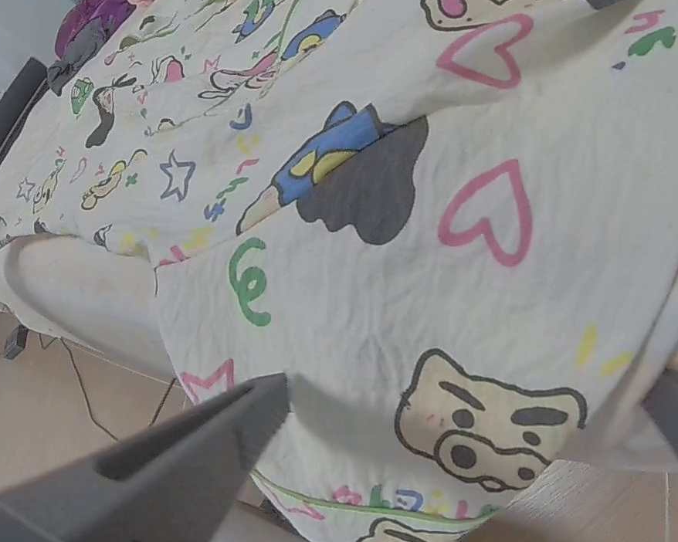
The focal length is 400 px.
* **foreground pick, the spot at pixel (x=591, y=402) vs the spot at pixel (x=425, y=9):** The spot at pixel (x=591, y=402).
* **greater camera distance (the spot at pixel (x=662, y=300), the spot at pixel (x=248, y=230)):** The spot at pixel (x=248, y=230).
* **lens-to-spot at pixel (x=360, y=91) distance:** 9.8 centimetres.
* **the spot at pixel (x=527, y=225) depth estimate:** 7.3 centimetres.
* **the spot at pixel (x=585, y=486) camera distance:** 36.2 centimetres.
